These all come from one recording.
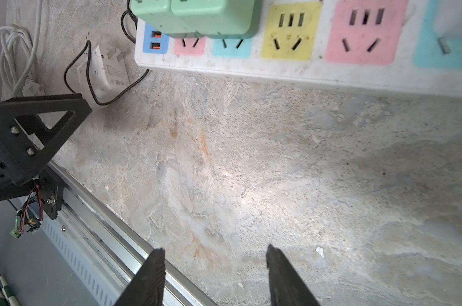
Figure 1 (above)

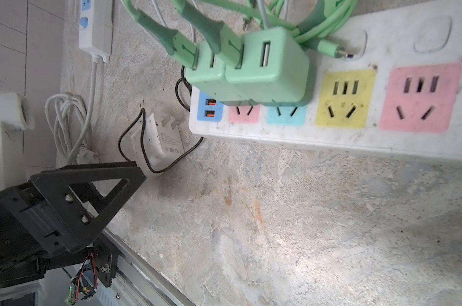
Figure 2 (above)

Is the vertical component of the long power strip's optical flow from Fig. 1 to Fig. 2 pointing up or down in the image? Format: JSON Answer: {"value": "down"}
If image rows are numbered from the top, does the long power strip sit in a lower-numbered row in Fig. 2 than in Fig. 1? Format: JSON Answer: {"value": "no"}
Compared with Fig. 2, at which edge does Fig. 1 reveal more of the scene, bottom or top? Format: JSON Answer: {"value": "bottom"}
